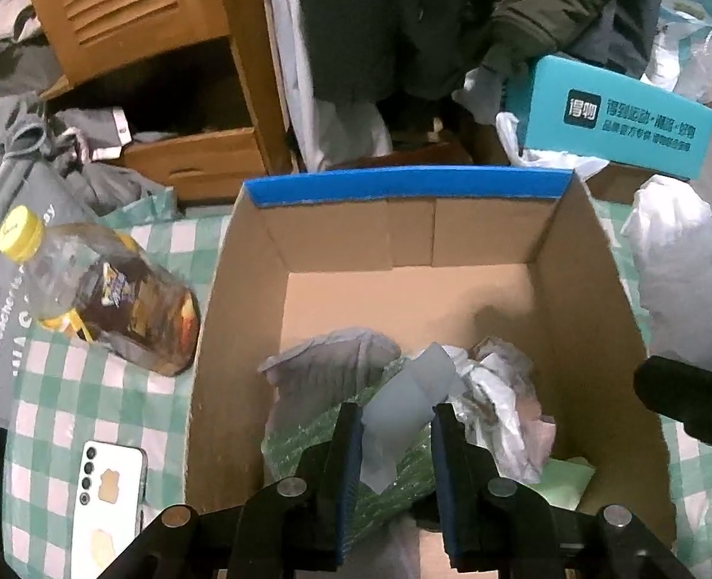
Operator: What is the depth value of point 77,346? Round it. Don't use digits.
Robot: Thirty-three centimetres.
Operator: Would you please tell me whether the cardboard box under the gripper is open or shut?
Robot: It is open.
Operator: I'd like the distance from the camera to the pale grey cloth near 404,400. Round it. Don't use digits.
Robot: Twelve centimetres.
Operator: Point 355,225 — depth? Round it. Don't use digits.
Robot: Twenty-eight centimetres.
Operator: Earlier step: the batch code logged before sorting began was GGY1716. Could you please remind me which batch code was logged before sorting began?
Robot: GGY1716
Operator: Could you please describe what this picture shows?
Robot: A black gripper holds a pale, translucent item above a cardboard box containing crumpled materials, on a checked tablecloth with a bottle and a phone to the left.
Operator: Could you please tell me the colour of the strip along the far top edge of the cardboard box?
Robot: The strip is blue.
